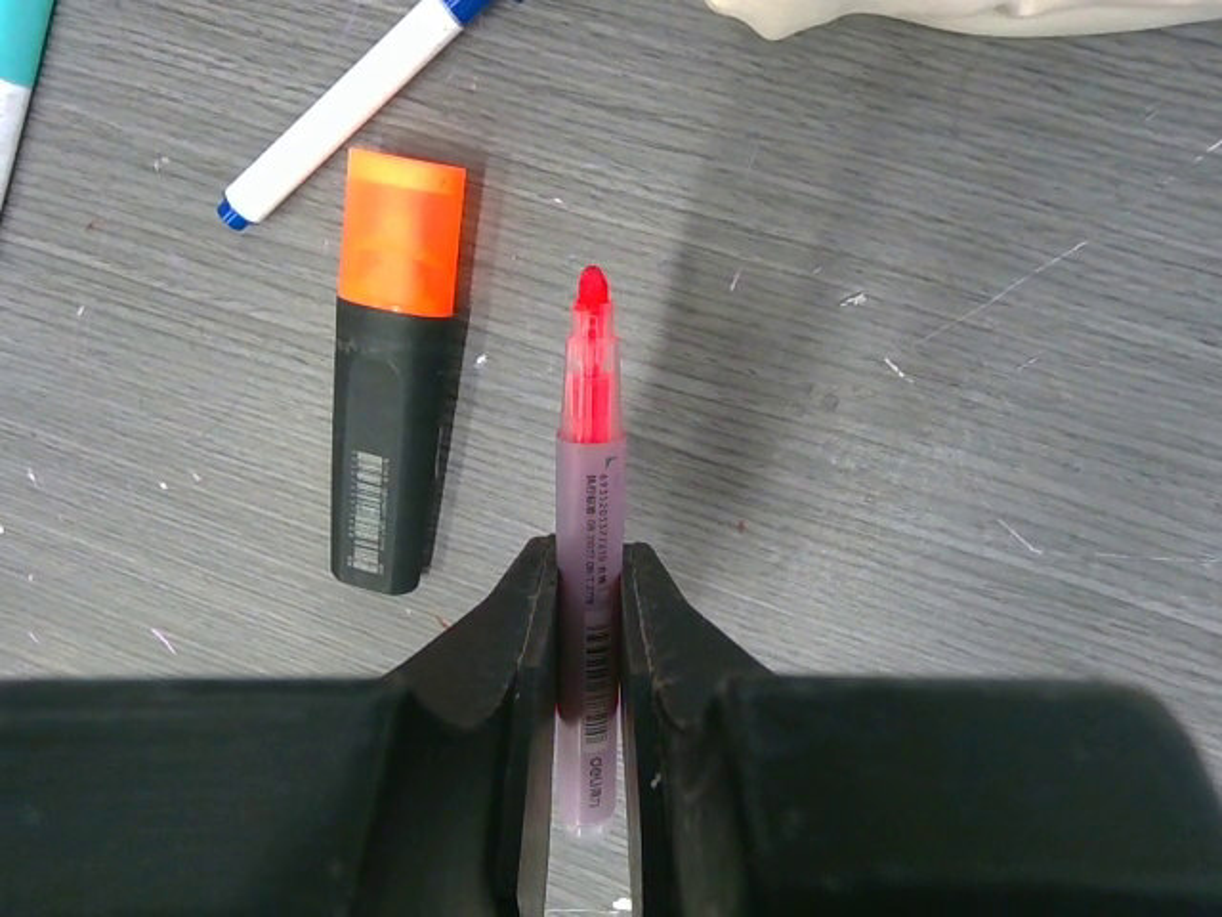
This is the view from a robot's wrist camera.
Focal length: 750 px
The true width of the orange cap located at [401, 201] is 25 mm.
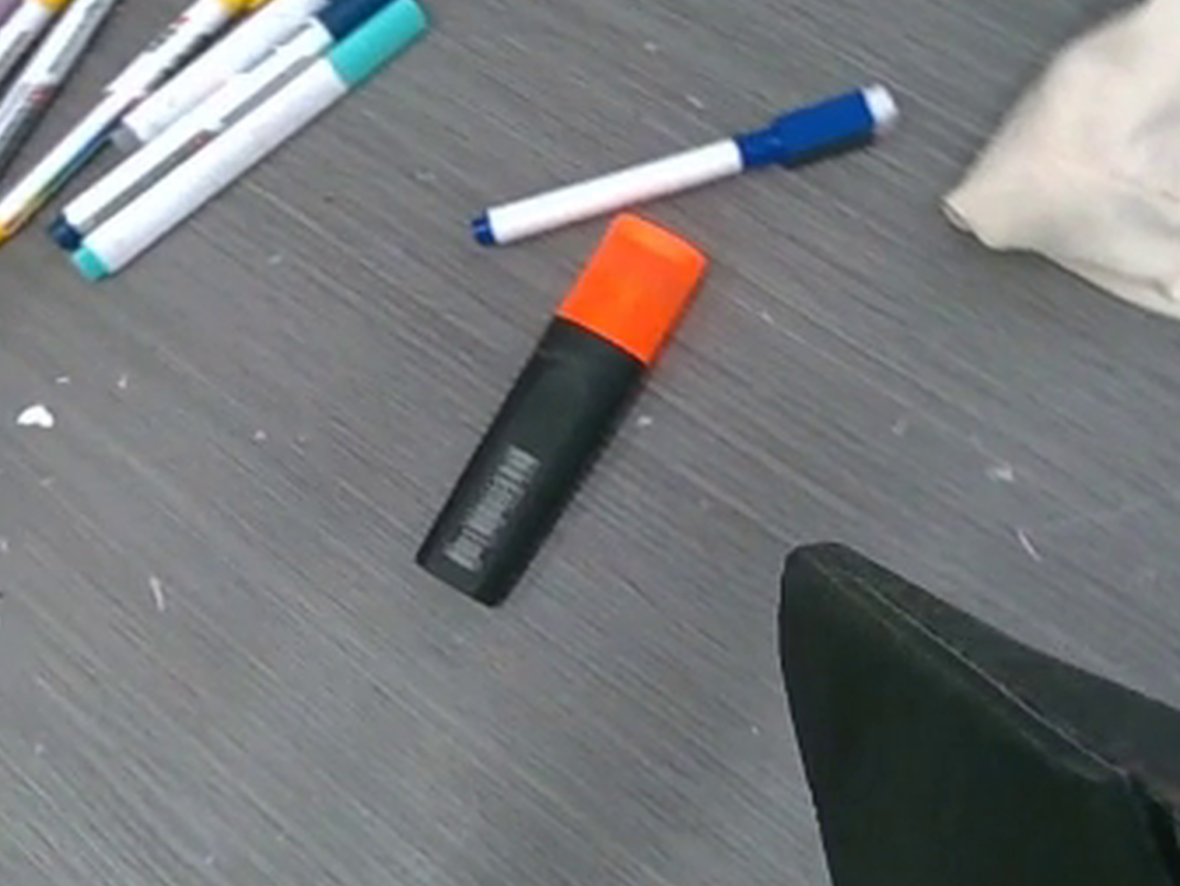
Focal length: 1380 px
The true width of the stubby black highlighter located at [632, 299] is 27 mm.
